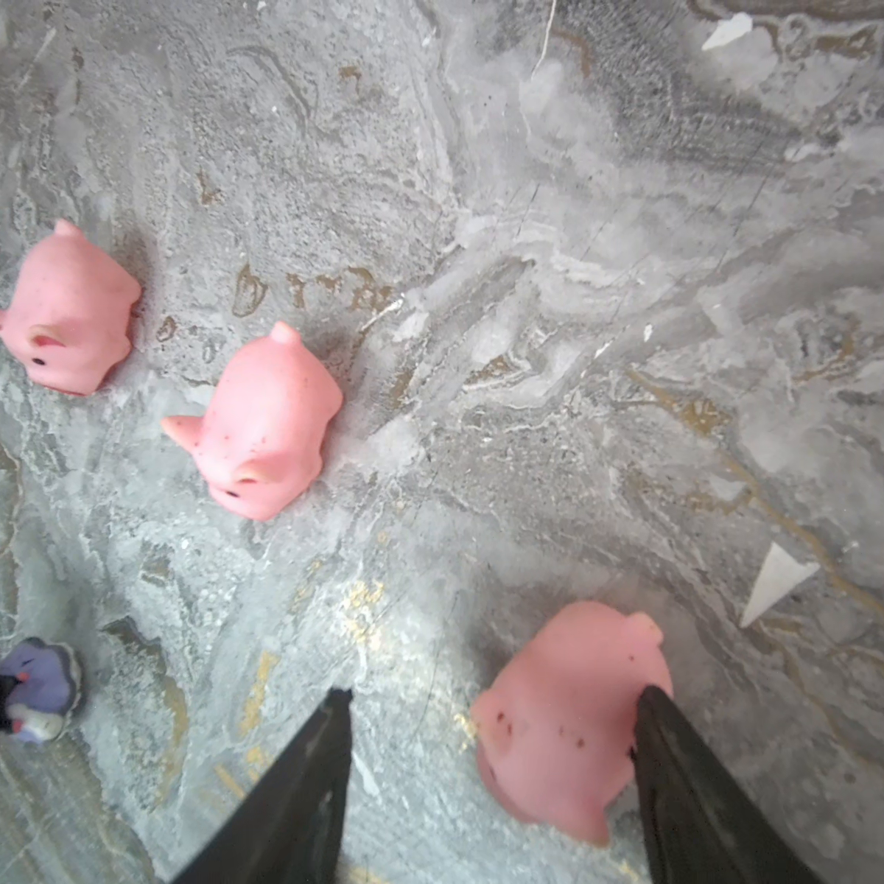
How far should the end effector advance along its axis to be level with the pink pig at column 254, row 443?
4.7 centimetres
sideways offset the pink pig at column 254, row 443 vs gripper
6.2 centimetres left
